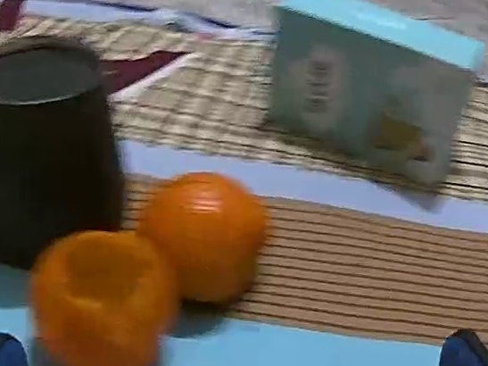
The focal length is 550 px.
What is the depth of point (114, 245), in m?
0.165
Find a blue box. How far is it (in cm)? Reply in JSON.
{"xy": [374, 82], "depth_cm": 26.4}
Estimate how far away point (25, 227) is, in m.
0.192
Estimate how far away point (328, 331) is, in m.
0.195
